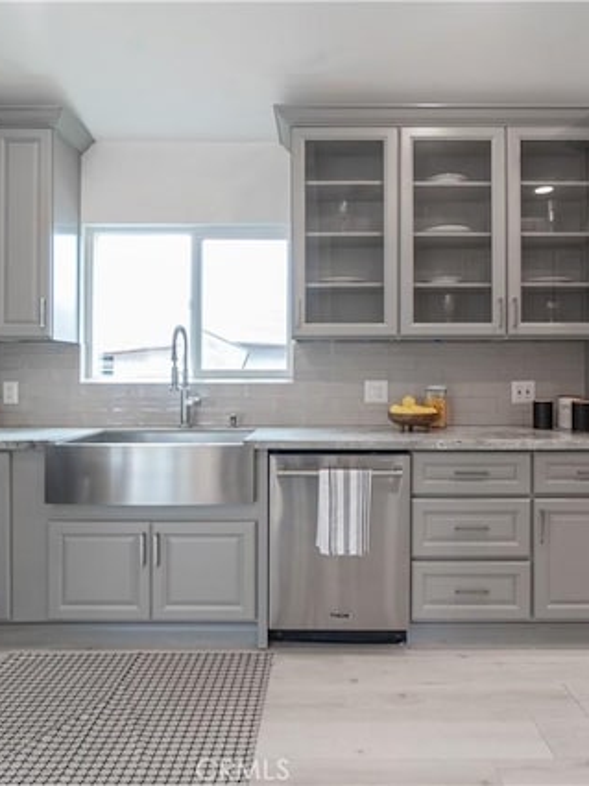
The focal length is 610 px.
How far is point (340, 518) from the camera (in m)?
2.557
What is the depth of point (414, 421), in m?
2.920
